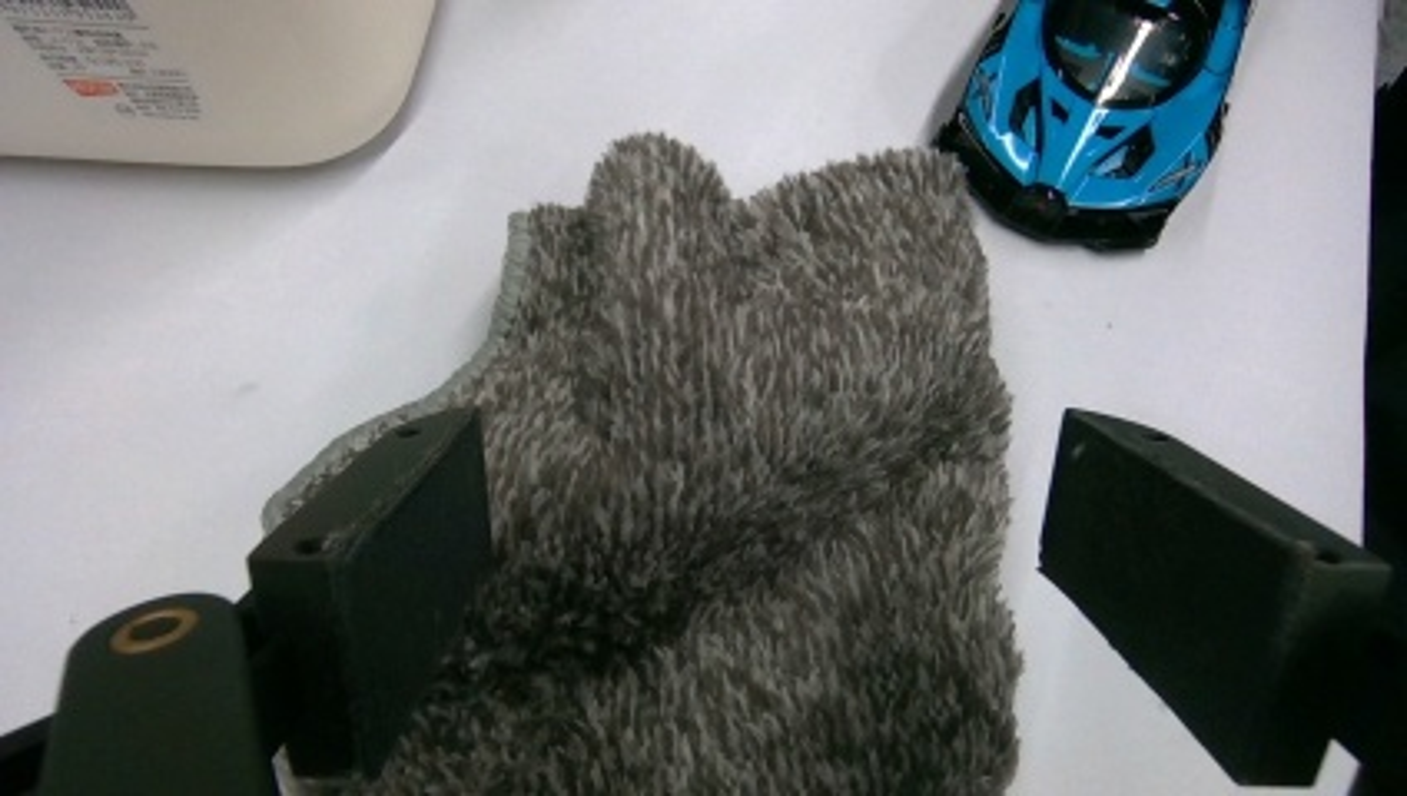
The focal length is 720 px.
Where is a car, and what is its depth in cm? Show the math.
Location: (1103, 107)
Edge pixels: (968, 84), (1218, 134)
Apparent size = √((1218 − 968)² + (134 − 84)²) = 255 px
Physical size ≈ 6.7 cm
Distance = focal length × physical size ÷ apparent size = 720 × 6.7 ÷ 255 = 18.9 cm
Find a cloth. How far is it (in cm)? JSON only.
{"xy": [748, 482], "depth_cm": 11.3}
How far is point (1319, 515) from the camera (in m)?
0.172
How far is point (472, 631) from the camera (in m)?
0.109
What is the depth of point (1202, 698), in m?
0.073
